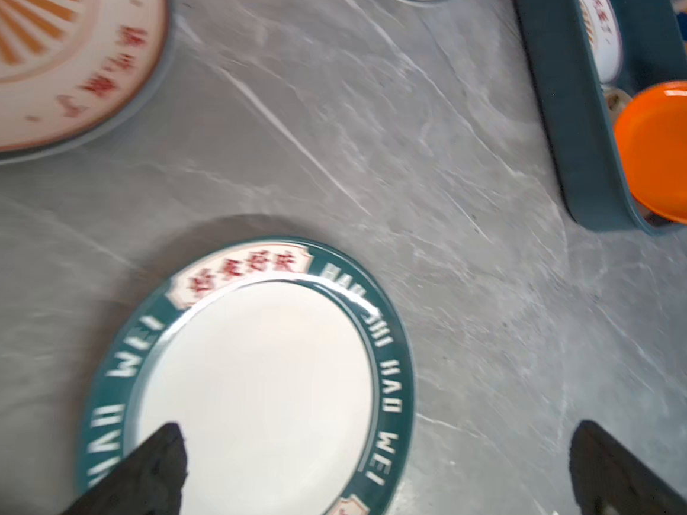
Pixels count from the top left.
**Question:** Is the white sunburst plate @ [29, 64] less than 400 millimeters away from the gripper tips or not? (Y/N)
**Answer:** Y

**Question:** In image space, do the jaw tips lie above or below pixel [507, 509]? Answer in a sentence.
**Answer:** In the frame, the jaw tips are above pixel [507, 509].

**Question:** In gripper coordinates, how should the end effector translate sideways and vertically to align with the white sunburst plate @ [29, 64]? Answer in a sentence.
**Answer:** To line the gripper up with the white sunburst plate @ [29, 64] in its own frame, it should move 0.173 meters left and 0.064 meters up.

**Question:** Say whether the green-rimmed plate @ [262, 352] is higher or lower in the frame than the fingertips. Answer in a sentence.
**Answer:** The green-rimmed plate @ [262, 352] is higher in the frame.

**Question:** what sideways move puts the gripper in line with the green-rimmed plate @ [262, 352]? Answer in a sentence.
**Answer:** The lateral move that lines the hand up with the green-rimmed plate @ [262, 352] is 0.069 meters left.

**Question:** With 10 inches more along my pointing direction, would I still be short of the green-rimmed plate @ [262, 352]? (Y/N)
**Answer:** N

